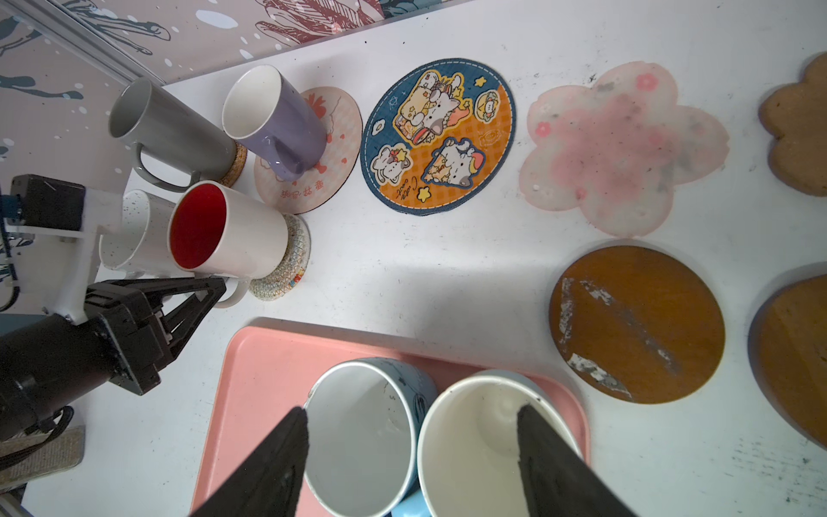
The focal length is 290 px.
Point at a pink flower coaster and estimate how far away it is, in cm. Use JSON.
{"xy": [624, 144], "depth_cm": 25.6}
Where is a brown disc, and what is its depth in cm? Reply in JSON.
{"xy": [635, 318], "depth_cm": 21.8}
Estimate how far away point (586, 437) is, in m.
0.21
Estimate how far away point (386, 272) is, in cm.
31.3
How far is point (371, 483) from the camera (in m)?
0.19
